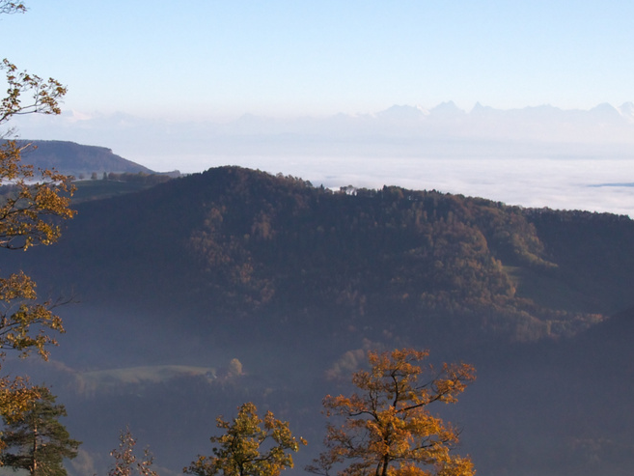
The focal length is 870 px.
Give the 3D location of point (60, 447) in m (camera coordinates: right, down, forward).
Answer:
(-7.85, 6.43, 25.47)

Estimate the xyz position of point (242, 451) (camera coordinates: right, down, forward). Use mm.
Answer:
(-1966, 5574, 22340)

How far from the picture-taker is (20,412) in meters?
14.4

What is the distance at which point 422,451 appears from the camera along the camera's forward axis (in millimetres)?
21095

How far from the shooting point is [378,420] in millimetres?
21047

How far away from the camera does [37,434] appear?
24980mm

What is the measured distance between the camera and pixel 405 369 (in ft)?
71.4

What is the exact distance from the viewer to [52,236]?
14486 millimetres

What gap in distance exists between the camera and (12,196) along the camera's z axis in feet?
47.0

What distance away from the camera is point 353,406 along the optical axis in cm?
2148

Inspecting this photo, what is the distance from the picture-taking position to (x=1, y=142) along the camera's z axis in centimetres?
1406
